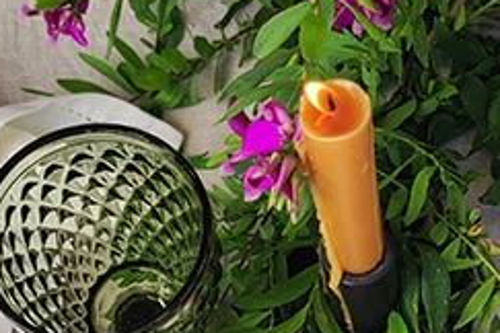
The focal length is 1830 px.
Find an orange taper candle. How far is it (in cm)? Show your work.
Pixel: (342, 171)
Endpoints: (328, 79), (356, 272)
Size in pixels = sqrt((356 - 328)^2 + (272 - 79)^2) = 195 px
Real size ≈ 6.5 cm
Distance = focal length * real size / size in pixels = 1830 * 6.5 / 195 = 61.0 cm
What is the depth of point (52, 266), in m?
0.76
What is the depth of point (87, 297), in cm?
77.2
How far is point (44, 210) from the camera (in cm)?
75.2
